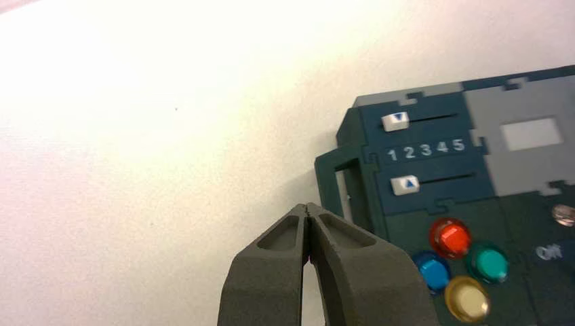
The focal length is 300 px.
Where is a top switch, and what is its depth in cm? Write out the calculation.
Location: (396, 121)
Edges: (383, 124), (408, 119)
Size in pixels = √((408 − 383)² + (124 − 119)²) = 25 px
Actual size ≈ 2.1 cm
Distance from the camera = focal length × actual size ÷ size in pixels = 300 × 2.1 ÷ 25 = 25.2 cm
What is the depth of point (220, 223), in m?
0.322
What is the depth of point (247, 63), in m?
0.371
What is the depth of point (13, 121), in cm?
35.3
